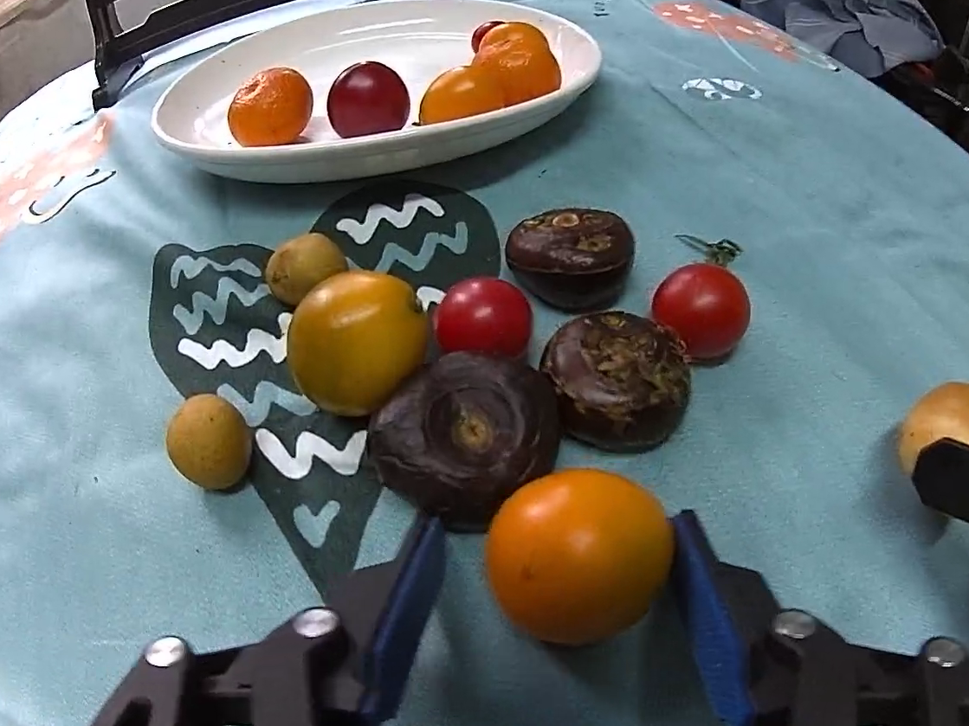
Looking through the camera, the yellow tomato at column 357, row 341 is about 124 millimetres away.
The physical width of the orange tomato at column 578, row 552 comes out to 39 millimetres.
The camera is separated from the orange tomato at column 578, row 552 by 96 millimetres.
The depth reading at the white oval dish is 183 millimetres.
